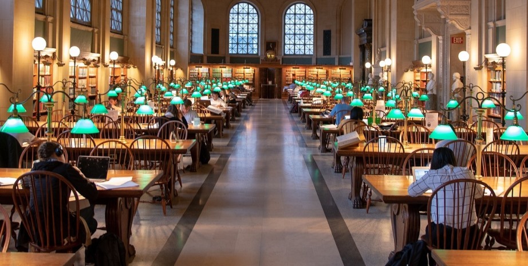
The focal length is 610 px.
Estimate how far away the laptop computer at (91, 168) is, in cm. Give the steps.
Edge pixels: (76, 166), (109, 166)
Physical size ≈ 27.8 cm
Apparent size = 109 − 76 = 33 px
Depth = focal length × physical size / apparent size = 610 × 27.8 / 33 = 513.9 cm
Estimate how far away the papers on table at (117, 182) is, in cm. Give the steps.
Edge pixels: (96, 185), (134, 181)
Physical size ≈ 31.0 cm
Apparent size = √((134 − 96)² + (185 − 181)²) = 38 px
Depth = focal length × physical size / apparent size = 610 × 31.0 / 38 = 497.6 cm
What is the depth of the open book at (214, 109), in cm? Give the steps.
Edge pixels: (206, 107), (222, 112)
Physical size ≈ 38.9 cm
Apparent size = √((222 − 206)² + (112 − 107)²) = 17 px
Depth = focal length × physical size / apparent size = 610 × 38.9 / 17 = 1395.8 cm
